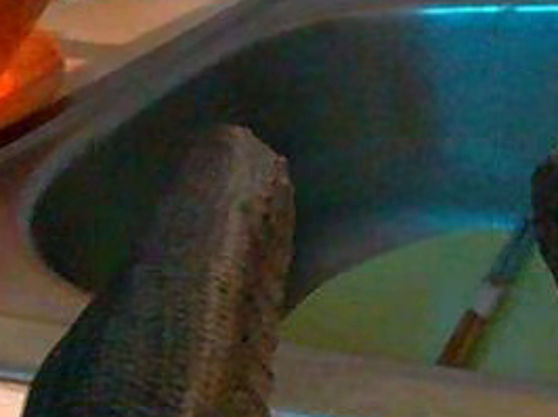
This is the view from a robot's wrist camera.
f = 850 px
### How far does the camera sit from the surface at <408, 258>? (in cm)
About 52.7 cm.

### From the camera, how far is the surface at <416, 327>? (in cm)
About 46.9 cm.

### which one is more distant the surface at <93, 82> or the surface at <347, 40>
The surface at <347, 40>.

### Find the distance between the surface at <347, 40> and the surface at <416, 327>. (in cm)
About 17.4 cm.

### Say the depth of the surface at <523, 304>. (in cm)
About 47.5 cm.

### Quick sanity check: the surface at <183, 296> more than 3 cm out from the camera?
Yes.

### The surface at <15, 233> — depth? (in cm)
About 27.2 cm.

